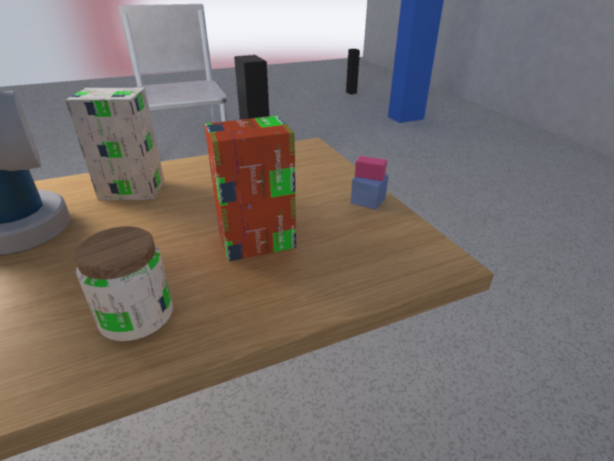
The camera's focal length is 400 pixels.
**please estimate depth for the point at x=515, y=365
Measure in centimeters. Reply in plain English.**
The camera's distance to the point at x=515, y=365 comes out to 122.6 cm.

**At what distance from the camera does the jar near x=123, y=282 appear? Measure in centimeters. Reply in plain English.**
The estimated depth of the jar near x=123, y=282 from the camera is 37.5 cm.

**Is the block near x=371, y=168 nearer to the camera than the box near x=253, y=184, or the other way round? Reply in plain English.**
Between the box near x=253, y=184 and the block near x=371, y=168, the one closer to the camera is the box.

